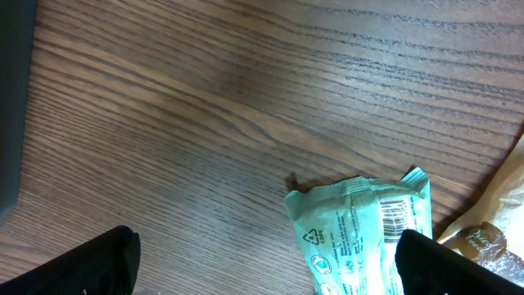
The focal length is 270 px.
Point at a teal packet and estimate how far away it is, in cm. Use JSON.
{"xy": [352, 215], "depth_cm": 14.6}
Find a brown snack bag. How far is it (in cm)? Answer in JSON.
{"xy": [483, 236], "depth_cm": 14.3}
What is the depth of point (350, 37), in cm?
14.0
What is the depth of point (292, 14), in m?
0.14
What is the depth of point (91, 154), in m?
0.18
